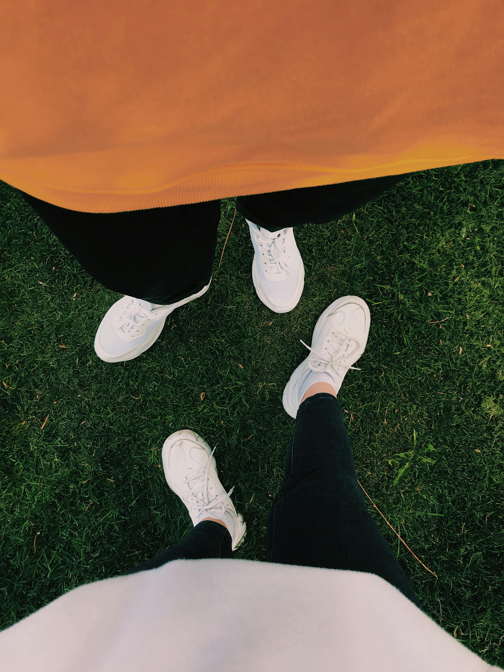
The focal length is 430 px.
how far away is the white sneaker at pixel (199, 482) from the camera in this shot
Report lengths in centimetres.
85.8
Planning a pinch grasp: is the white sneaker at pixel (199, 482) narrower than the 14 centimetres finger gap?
yes
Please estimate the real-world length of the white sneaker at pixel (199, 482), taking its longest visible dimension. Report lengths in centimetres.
26.0
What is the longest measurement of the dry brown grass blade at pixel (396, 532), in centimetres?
26.0
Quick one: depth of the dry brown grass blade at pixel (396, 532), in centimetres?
89.4
